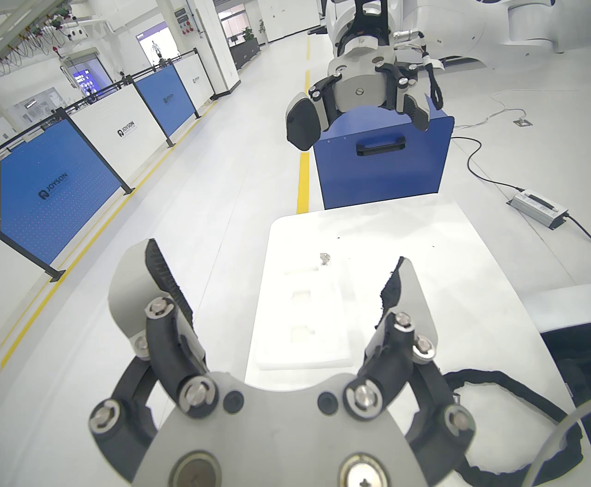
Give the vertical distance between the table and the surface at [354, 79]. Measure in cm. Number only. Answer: 45
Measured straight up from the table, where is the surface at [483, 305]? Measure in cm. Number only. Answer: 0
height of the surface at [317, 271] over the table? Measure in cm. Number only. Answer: 3
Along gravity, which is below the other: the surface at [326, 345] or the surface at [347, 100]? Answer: surface at [326, 345]
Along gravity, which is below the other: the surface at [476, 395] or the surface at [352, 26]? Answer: surface at [476, 395]
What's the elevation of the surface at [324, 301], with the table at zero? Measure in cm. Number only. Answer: 4
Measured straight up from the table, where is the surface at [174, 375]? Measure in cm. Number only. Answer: 44
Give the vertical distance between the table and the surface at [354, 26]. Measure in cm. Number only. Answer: 49
